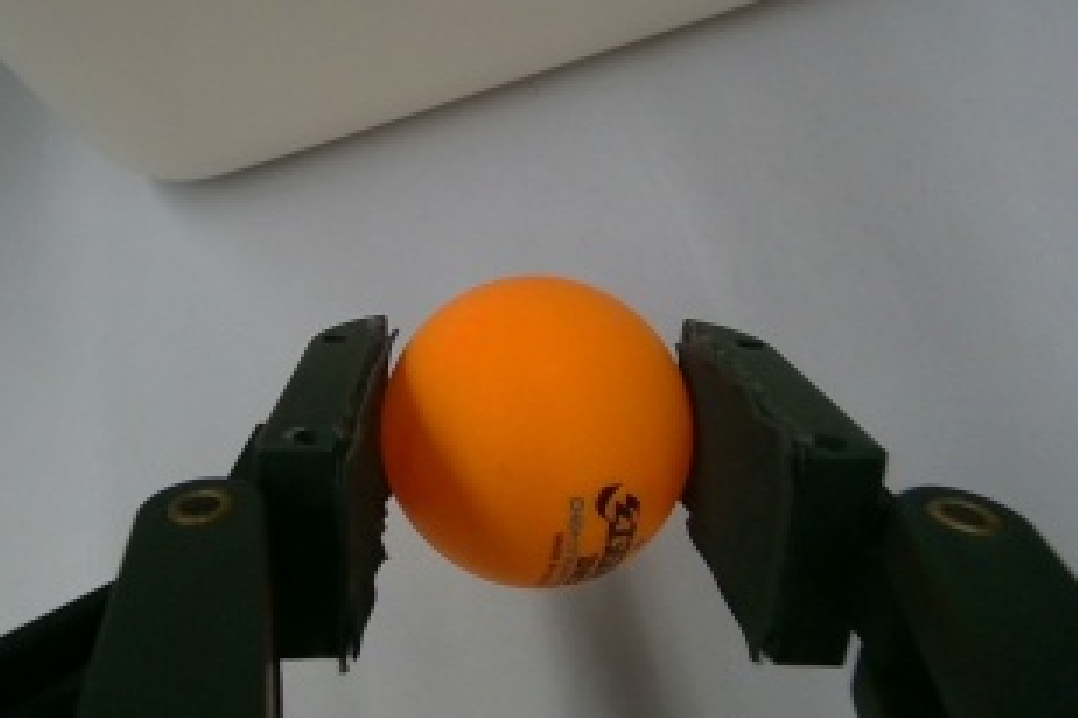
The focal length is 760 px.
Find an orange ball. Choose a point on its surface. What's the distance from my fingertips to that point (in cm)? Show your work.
Where the fingertips would meet: pixel (517, 366), depth ≈ 11.2 cm
Orange ball: pixel (537, 401), depth ≈ 7.2 cm
Forward = object depth - fingertip depth = 7.2 - 11.2 = -4.0 cm
Right of the fingertips ≈ -0.1 cm
Down from the fingertips ≈ 0.1 cm
Distance = sqrt(forward^2 + right^2 + down^2) = sqrt((-4.0)^2 + (-0.1)^2 + 0.1^2) = 4.0 cm
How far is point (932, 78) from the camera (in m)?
0.178
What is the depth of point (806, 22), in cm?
19.2
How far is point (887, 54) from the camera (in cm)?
18.4
